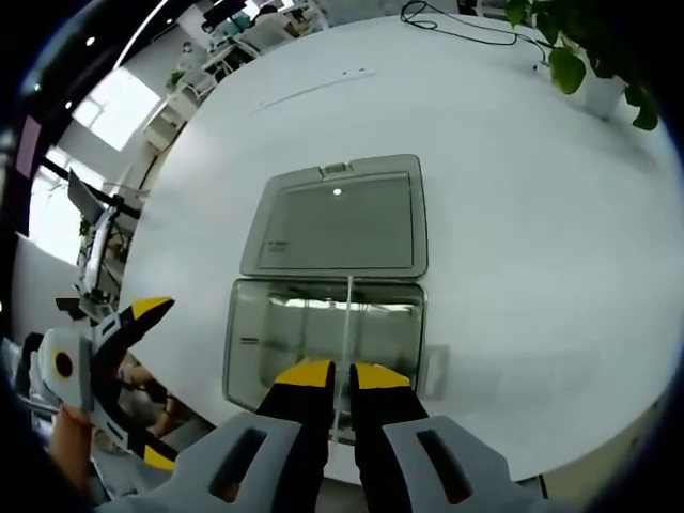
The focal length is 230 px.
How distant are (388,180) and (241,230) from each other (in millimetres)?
192

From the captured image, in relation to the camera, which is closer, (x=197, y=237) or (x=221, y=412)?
(x=221, y=412)

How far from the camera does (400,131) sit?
231mm

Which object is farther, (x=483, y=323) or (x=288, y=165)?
(x=288, y=165)

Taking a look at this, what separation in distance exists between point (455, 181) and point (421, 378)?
177 mm

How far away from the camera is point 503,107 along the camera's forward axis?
192 mm

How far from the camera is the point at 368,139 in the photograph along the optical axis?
0.243 metres

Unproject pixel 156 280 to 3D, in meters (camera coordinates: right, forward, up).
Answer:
(-0.366, 0.332, -0.037)

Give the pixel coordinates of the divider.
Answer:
[348,304]

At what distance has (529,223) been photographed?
0.153m

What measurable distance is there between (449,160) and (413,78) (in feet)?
0.641

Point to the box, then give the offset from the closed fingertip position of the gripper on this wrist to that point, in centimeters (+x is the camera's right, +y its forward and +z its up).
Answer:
(251, 342), offset (-9.3, 7.2, -1.7)

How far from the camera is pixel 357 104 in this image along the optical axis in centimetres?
27.4

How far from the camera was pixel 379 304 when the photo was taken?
7.17 inches

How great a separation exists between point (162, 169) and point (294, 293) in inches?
28.86

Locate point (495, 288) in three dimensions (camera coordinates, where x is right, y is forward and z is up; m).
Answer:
(0.123, 0.153, -0.022)

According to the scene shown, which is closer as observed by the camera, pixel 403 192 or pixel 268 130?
pixel 403 192

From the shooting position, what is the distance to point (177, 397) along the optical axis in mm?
235

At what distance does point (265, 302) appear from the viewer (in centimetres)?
21.8
